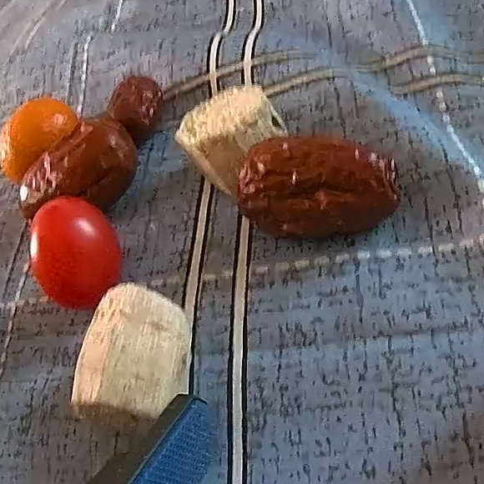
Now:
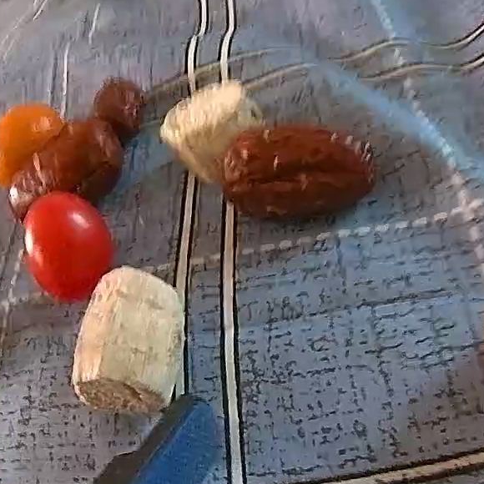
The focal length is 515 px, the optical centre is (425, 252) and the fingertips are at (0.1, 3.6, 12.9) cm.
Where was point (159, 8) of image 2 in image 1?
[185, 1]
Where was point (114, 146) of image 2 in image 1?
[128, 148]
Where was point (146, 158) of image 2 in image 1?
[162, 161]
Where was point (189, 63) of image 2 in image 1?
[211, 61]
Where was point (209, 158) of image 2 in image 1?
[225, 168]
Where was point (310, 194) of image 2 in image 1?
[329, 214]
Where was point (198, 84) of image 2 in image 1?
[219, 85]
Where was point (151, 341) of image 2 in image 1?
[153, 367]
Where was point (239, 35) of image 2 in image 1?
[265, 34]
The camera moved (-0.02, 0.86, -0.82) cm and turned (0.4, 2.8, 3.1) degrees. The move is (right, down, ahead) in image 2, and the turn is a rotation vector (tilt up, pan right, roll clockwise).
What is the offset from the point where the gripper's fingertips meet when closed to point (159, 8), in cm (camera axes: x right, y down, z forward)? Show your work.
Match in image 1: (185, 1)
Lens distortion: too large to triangulate
Depth: about 22.8 cm
Right of the camera: about -14.4 cm
Down from the camera: about -13.2 cm
Offset = (right, down, depth) - fingertips = (-14.4, -13.2, 22.8) - (0.1, 3.6, 12.9) = (-14.5, -16.8, 9.9) cm
Between the fingers? no
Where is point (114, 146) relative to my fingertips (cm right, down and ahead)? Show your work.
Match in image 1: (128, 148)
Lens distortion: too large to triangulate
Depth: about 14.6 cm
Right of the camera: about -10.4 cm
Down from the camera: about -3.5 cm
Offset = (right, down, depth) - fingertips = (-10.4, -3.5, 14.6) - (0.1, 3.6, 12.9) = (-10.5, -7.1, 1.7) cm
Between the fingers? no
